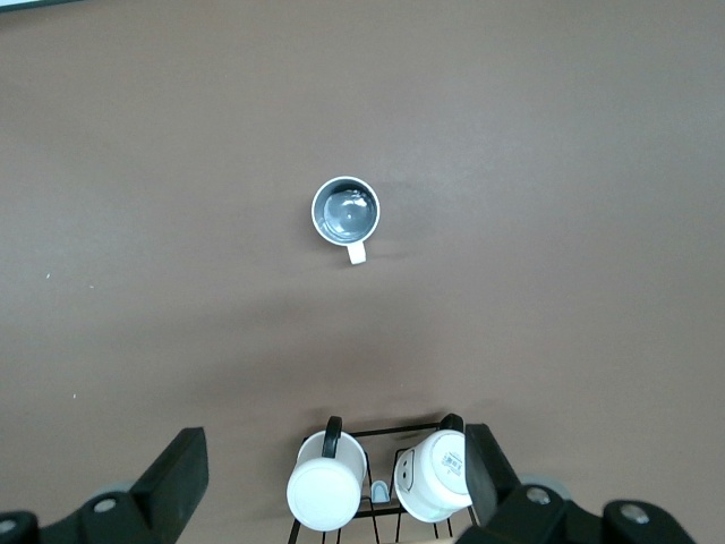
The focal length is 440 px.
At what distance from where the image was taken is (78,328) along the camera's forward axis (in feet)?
2.121

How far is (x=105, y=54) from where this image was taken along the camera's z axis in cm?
60.5

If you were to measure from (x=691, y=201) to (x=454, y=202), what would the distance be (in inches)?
12.75

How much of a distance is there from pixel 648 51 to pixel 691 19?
6.4 centimetres

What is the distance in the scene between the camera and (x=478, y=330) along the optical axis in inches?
24.58

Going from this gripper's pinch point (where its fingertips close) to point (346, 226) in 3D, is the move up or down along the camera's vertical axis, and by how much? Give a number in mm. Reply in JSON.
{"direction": "up", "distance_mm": 126}

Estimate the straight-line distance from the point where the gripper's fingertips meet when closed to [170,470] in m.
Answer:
0.061

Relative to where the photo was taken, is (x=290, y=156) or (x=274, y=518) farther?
(x=274, y=518)

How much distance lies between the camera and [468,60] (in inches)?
23.19

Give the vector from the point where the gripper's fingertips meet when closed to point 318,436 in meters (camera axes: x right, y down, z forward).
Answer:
(-0.050, 0.152, 0.403)

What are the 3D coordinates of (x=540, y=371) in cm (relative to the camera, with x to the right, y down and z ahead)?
(25.2, 14.0, 62.7)

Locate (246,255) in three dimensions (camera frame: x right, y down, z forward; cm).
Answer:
(-17.0, -2.6, 62.7)

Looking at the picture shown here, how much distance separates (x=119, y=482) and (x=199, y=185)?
0.469m

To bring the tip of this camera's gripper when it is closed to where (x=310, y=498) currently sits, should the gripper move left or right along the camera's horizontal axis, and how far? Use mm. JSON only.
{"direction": "left", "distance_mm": 51}

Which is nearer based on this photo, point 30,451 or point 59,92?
point 59,92

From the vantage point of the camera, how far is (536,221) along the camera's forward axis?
0.607 meters

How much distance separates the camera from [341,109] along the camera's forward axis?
0.602 meters

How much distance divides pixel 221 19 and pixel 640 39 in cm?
56.5

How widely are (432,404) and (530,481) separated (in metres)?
0.188

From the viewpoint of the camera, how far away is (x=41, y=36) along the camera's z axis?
0.606 metres

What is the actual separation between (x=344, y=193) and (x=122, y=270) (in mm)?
345

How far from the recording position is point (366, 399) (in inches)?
25.16

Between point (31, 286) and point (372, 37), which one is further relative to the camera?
point (31, 286)

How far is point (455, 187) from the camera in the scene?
607 millimetres

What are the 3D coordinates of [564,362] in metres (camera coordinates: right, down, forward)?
(0.285, 0.126, 0.624)
